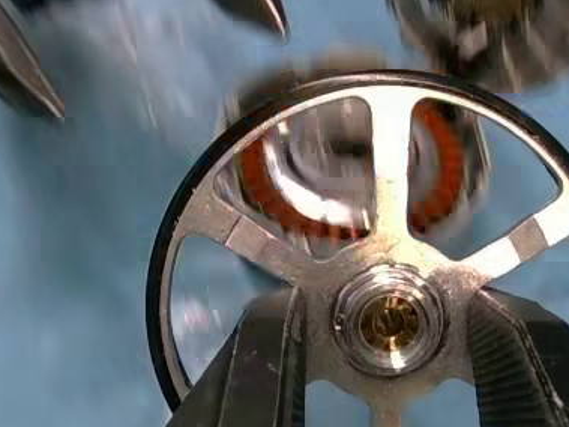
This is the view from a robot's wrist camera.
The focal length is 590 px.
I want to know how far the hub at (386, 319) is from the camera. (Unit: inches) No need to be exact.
Approx. 4 inches.

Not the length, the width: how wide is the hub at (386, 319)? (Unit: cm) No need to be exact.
Approx. 2 centimeters.

